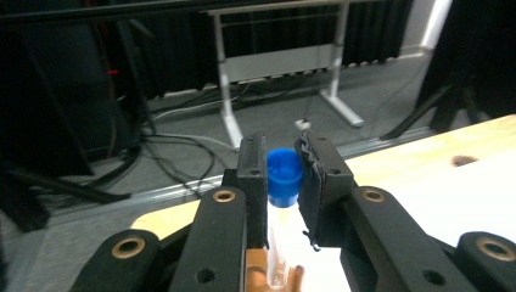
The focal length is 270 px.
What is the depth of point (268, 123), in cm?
166.9
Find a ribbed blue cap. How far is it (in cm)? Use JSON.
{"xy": [284, 164], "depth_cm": 9.1}
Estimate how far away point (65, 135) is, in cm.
109.3
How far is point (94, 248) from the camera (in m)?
1.019
